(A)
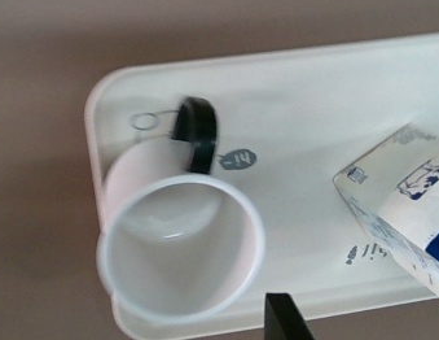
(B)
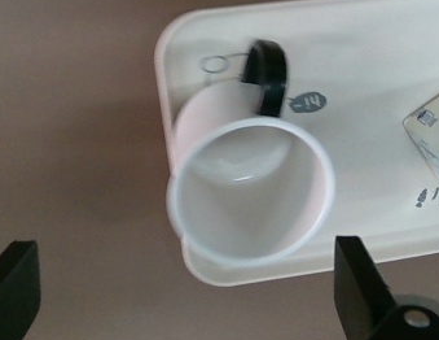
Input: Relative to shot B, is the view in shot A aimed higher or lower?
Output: higher
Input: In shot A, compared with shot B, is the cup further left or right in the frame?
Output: left
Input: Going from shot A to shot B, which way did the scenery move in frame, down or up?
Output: up
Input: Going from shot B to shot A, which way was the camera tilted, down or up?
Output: up
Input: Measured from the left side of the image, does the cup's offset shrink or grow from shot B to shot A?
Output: shrink
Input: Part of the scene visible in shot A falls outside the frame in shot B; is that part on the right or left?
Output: right
